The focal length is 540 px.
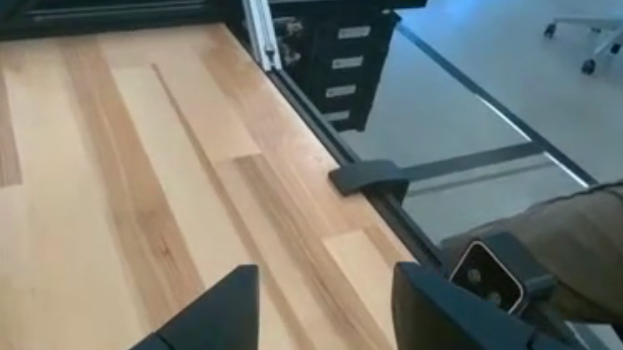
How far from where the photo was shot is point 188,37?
57.1cm

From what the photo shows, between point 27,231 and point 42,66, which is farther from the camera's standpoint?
point 42,66

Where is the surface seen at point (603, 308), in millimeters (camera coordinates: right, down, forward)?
(363, 167, 684)

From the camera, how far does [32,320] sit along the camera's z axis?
0.289 meters

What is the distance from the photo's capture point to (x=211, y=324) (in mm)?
75

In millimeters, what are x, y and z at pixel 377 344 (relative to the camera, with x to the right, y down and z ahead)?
(38, 99, 316)

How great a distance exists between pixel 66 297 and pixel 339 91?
1.654ft

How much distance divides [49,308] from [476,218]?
5.267 ft

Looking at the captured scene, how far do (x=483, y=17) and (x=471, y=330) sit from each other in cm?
326.5

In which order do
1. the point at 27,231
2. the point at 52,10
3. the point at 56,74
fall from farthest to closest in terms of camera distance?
the point at 52,10 → the point at 56,74 → the point at 27,231

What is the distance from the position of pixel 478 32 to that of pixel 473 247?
9.194ft

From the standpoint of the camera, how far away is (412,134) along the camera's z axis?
2.074 metres

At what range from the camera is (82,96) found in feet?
1.512

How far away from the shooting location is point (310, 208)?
1.299 feet

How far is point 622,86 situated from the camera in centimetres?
266.7

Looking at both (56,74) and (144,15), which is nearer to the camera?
(56,74)

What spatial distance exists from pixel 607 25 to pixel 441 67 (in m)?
1.112

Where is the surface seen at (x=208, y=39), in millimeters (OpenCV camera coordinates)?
(-110, -143, 574)

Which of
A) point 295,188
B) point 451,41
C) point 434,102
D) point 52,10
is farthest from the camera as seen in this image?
point 451,41

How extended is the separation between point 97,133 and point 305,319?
0.755 ft

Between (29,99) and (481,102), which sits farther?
(481,102)

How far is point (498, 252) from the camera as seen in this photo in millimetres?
312

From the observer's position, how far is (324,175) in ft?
1.410
